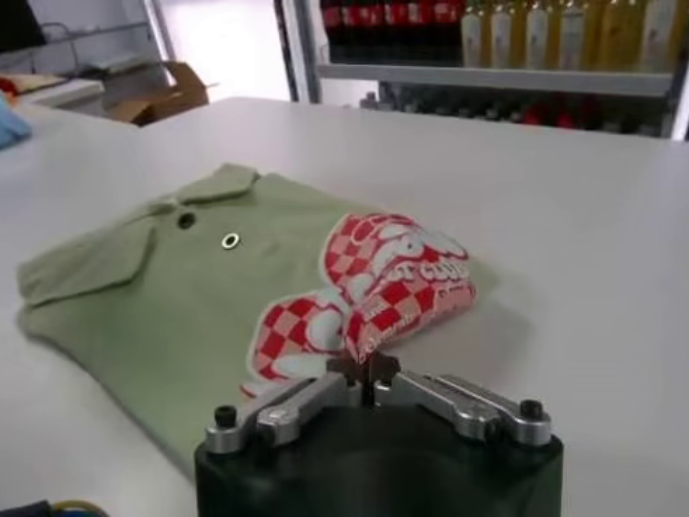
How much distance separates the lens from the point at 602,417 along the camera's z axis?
0.21m

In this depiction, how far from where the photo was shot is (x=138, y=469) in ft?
0.71

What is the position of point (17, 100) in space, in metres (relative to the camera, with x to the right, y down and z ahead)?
(-0.827, -0.399, 1.184)

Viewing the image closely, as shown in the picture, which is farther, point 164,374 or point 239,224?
point 239,224

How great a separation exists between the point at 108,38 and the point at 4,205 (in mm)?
2891

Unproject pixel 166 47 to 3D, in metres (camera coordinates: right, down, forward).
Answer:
(-1.118, -1.324, 2.936)

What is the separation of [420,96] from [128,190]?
106.8 cm

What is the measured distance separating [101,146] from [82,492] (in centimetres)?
62.5

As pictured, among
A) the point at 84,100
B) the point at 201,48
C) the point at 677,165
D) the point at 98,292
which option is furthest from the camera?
the point at 201,48

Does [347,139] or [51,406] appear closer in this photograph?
[51,406]

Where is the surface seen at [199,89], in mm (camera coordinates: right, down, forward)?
(-852, -995, 2757)

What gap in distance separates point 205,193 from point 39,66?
3.00 m

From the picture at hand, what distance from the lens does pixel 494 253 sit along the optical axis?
33.6 cm

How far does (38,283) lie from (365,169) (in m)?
0.31

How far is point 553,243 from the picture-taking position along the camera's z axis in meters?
0.33

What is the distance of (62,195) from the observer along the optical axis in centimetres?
55.7

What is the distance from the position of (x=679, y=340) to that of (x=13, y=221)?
0.61 meters

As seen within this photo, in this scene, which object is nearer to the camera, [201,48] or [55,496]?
[55,496]

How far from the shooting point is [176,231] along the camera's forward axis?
1.333 ft

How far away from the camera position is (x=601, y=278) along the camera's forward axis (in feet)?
0.96

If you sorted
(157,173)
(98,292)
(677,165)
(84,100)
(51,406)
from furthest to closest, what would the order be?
(84,100) → (157,173) → (677,165) → (98,292) → (51,406)

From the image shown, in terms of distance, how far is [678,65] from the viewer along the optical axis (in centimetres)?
76.2

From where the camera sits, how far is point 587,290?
287 millimetres
